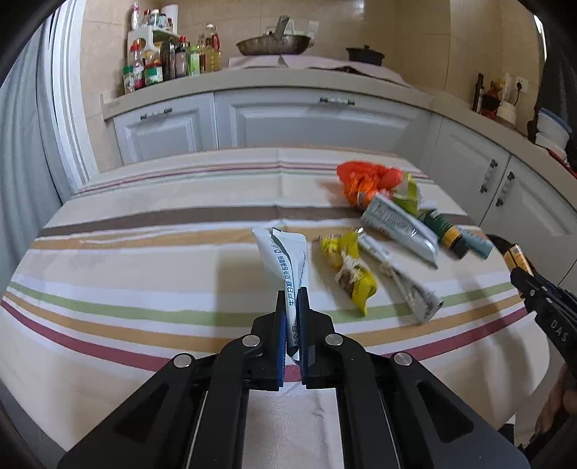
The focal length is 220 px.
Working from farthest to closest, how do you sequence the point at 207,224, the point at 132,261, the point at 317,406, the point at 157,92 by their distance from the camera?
the point at 157,92, the point at 207,224, the point at 132,261, the point at 317,406

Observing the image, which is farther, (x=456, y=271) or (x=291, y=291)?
(x=456, y=271)

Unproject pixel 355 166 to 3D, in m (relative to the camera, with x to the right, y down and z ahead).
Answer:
(0.085, -0.101, 0.276)

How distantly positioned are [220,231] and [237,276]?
63 mm

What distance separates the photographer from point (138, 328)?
0.131 m

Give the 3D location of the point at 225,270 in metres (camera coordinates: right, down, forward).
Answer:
(-0.057, 0.024, 0.182)

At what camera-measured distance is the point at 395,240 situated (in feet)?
0.711

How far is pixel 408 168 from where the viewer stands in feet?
1.288

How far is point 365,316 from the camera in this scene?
154 millimetres

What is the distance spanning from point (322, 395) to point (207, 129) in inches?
29.13

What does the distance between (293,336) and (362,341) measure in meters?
0.067

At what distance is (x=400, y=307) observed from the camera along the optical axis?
0.522 feet

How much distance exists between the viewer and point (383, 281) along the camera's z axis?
0.179 m

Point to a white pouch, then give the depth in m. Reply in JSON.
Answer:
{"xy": [285, 258], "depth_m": 0.127}

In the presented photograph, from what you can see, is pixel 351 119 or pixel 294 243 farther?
pixel 351 119

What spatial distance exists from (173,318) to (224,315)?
4.1 cm

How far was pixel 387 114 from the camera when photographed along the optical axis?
25.47 inches

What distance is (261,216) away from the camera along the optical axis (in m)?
0.241
